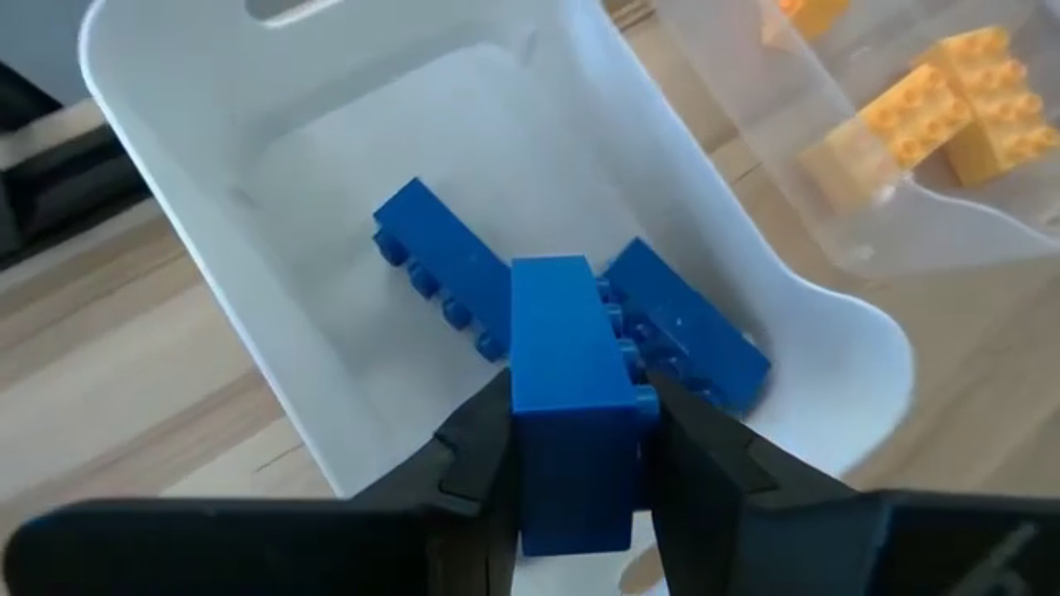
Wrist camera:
[request] Before the grasp: does the orange-yellow block near column 873, row 148 fit within a 5 cm grip aperture? Write 1 for yes and 0 for no.
[reply] 1
[request] Which one's further back, the blue block near column 424, row 240 or the white bin near column 487, row 96?
[reply] The white bin
[request] Find the distance between the orange-yellow plastic brick near column 1011, row 134 and the camera. I need it in centimetres.
[reply] 22.5 cm
